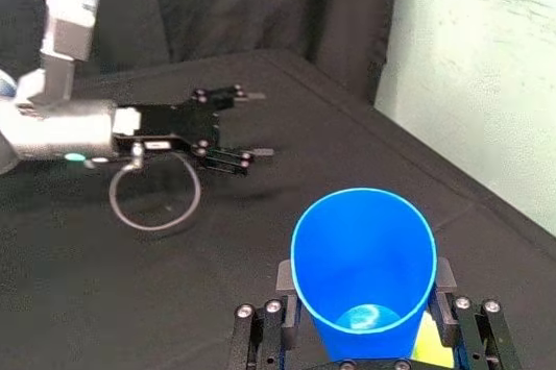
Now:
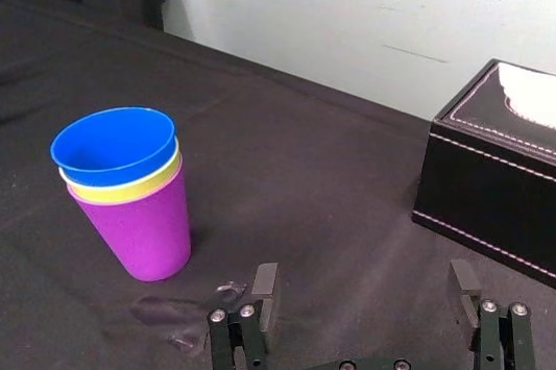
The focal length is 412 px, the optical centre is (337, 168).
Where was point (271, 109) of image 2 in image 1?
[495, 254]
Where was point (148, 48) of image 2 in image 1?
[376, 138]
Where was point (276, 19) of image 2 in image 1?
[490, 112]
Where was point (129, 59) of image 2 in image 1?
[360, 149]
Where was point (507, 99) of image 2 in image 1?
out of view
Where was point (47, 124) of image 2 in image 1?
[291, 210]
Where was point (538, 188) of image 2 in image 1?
out of view
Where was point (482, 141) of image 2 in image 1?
out of view
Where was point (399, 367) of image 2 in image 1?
on the gripper
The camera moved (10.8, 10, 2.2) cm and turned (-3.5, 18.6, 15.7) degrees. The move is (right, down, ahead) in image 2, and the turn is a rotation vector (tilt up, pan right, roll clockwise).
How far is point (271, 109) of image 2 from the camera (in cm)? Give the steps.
In image 1: (495, 254)
Lens distortion: small
Corrected for the turn = (495, 254) rotated by (3.5, -18.6, -15.7) degrees = (367, 198)
Disparity in x = 367 - 271 = 96 px
Pixels from centre = 367 - 337 = 30 px
Depth = (focal length * move right - pixels from centre * move ahead) / disparity = (412 * 10.8 - 30 * 2.2) / 96 = (4449.6 - 66) / 96 = 4383.6 / 96 = 45.7 cm
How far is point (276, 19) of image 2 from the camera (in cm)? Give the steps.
In image 1: (490, 112)
Lens distortion: small
Corrected for the turn = (490, 112) rotated by (3.5, -18.6, -15.7) degrees = (329, 70)
Disparity in x = 329 - 276 = 53 px
Pixels from centre = 329 - 337 = -8 px
Depth = (focal length * move right - pixels from centre * move ahead) / disparity = (412 * 10.8 - (-8) * 2.2) / 53 = (4449.6 - (-17.6)) / 53 = 4467.2 / 53 = 84.3 cm
